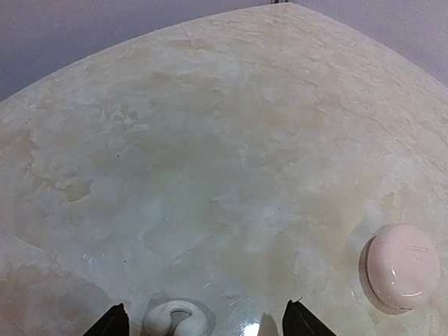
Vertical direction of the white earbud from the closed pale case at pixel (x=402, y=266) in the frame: down
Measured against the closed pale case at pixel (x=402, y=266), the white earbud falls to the left in the image.
